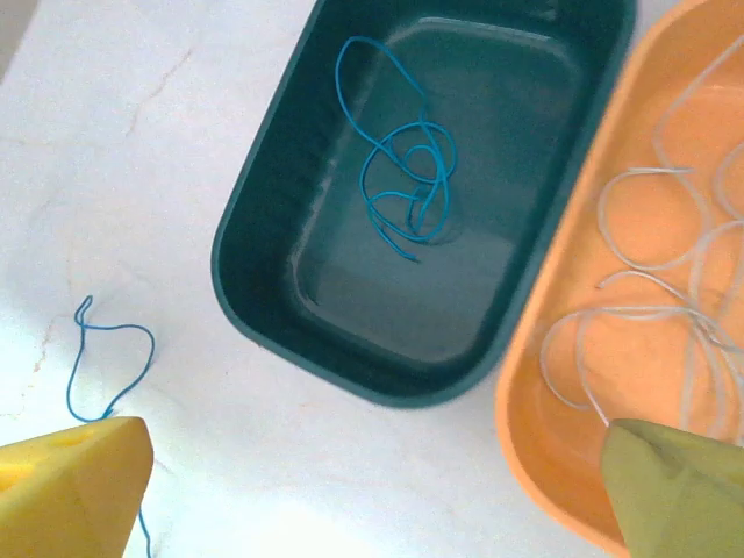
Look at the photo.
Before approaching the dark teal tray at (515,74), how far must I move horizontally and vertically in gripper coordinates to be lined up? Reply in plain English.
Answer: Move the gripper 3.4 inches right and 2.3 inches up.
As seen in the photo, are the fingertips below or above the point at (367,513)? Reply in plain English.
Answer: In the photo, the fingertips are above the point at (367,513).
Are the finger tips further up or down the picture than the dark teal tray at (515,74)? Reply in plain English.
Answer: The finger tips are further down in the picture.
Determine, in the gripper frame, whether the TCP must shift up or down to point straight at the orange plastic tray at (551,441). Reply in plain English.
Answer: Move the gripper down.
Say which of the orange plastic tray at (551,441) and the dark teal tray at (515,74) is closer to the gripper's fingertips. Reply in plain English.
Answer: Should be the orange plastic tray.
